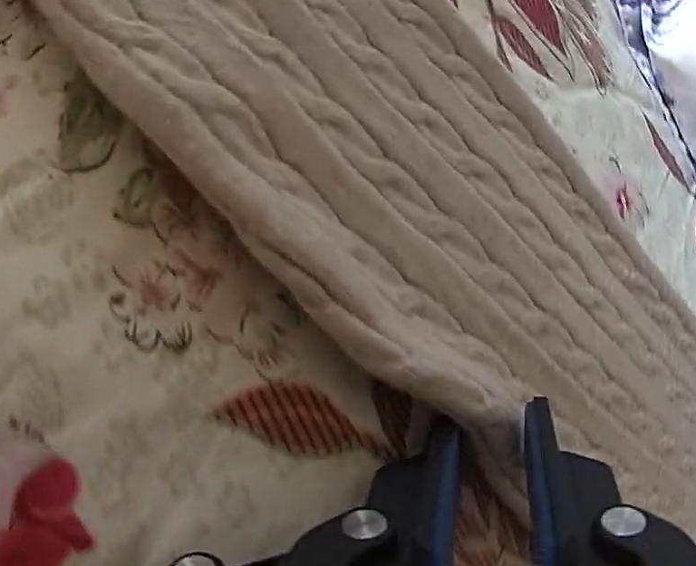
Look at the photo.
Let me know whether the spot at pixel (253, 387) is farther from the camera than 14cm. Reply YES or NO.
NO

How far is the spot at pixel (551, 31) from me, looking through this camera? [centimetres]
I'd say 17.5cm.

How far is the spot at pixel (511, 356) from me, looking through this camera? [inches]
It's 4.7in away.

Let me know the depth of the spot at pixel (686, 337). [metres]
Maybe 0.161m.

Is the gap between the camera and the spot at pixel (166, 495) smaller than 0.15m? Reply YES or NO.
YES

